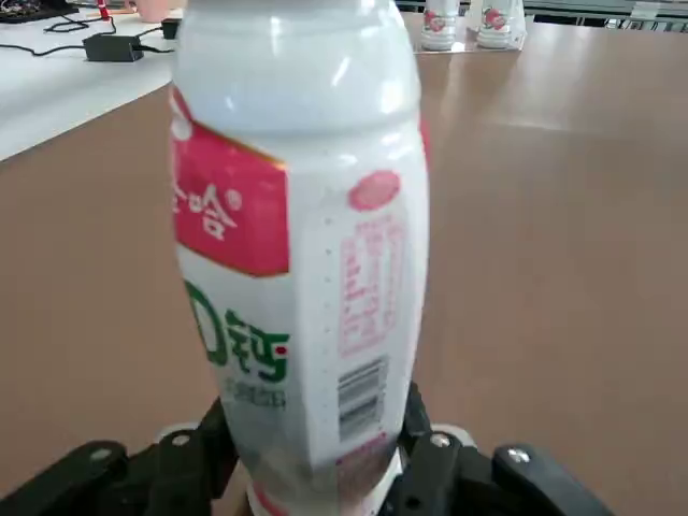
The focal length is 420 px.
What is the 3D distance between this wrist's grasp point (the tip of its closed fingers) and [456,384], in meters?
0.090

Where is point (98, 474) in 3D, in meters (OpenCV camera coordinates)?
(-0.058, 0.050, 0.097)

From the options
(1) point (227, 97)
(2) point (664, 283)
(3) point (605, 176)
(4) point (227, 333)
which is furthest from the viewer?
(3) point (605, 176)

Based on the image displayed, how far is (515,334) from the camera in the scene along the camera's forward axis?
243mm

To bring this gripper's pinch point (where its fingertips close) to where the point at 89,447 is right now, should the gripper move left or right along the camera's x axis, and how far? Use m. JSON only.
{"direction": "left", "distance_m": 0.057}

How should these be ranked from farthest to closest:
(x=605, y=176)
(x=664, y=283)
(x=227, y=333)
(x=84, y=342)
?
1. (x=605, y=176)
2. (x=664, y=283)
3. (x=84, y=342)
4. (x=227, y=333)

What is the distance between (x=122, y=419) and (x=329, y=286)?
0.567ft

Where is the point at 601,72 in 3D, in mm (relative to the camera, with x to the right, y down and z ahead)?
(431, -323, 697)

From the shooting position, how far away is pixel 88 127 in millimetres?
472

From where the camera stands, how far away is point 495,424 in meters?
0.199

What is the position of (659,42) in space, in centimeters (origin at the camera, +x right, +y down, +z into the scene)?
(67.0, -47.4, 88.7)

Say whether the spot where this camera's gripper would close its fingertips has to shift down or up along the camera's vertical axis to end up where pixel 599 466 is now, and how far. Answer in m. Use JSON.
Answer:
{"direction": "down", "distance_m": 0.039}

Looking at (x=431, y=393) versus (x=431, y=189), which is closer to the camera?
(x=431, y=393)

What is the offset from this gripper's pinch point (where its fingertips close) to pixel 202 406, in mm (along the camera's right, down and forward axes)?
(-62, 19, 47)

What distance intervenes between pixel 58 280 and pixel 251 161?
26.9cm

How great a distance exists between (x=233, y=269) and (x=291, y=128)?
2.8 centimetres

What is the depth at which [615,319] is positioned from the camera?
0.832 feet

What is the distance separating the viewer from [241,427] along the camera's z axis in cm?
11.0

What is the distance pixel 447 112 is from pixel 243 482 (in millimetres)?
489

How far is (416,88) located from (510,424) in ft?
0.583

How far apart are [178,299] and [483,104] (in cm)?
47.6

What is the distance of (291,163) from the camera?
0.066m

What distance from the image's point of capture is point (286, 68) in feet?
0.208

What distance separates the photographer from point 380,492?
139 mm

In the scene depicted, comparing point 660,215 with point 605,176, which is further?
point 605,176

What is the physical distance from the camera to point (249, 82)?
0.210 feet

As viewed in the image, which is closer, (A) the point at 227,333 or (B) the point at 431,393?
(A) the point at 227,333
